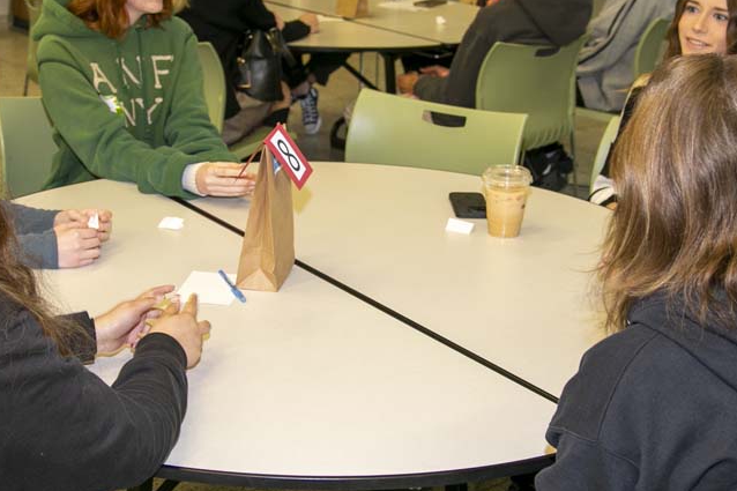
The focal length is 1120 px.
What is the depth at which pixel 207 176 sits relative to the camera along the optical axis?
2.39 metres

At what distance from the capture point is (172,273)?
6.70ft

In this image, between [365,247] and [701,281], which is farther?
[365,247]

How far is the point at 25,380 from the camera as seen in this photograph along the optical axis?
1.20 metres

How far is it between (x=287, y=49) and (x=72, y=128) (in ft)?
6.34

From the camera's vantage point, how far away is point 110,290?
6.39ft

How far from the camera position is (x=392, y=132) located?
3019 millimetres

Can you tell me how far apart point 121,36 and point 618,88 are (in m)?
2.52

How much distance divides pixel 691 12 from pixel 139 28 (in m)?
1.39

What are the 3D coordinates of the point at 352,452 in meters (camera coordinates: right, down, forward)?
(-0.02, 0.28, 1.50)

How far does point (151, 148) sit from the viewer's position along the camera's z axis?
8.69 feet

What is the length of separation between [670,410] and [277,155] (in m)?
0.89

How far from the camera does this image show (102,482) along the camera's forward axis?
4.25 feet

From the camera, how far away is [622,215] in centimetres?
139

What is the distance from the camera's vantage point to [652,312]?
1.30 m

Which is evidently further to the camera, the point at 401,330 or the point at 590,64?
the point at 590,64

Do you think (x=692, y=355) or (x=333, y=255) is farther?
(x=333, y=255)

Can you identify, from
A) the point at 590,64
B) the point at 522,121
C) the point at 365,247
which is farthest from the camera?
the point at 590,64

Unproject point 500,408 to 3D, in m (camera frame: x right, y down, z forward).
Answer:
(0.19, 0.24, 1.63)

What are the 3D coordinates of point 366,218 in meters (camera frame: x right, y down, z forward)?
(0.00, -0.06, 2.41)

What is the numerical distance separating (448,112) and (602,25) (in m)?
1.85

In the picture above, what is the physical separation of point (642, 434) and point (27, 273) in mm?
721

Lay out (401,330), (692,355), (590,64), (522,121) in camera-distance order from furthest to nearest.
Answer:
(590,64)
(522,121)
(401,330)
(692,355)
